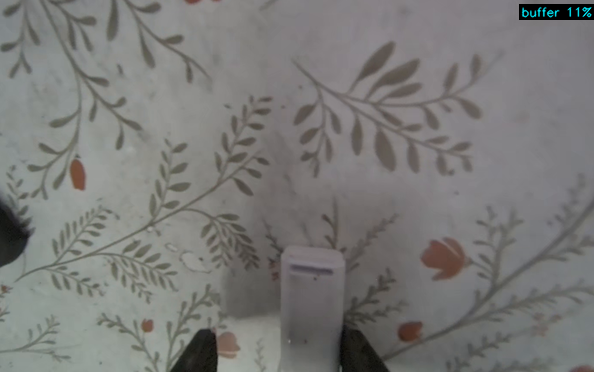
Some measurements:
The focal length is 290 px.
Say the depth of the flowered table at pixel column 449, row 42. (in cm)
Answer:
7.6cm.
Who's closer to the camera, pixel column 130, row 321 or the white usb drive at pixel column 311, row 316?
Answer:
The white usb drive at pixel column 311, row 316.
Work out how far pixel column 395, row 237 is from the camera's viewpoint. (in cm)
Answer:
8.9cm.
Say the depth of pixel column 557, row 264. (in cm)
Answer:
8.3cm.
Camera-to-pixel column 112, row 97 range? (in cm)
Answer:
9.4cm.
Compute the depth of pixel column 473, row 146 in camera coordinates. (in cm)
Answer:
8.0cm.
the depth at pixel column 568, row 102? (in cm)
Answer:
7.5cm.
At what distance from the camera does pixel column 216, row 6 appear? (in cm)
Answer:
8.2cm.
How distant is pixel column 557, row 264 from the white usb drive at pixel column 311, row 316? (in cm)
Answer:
6.9cm.
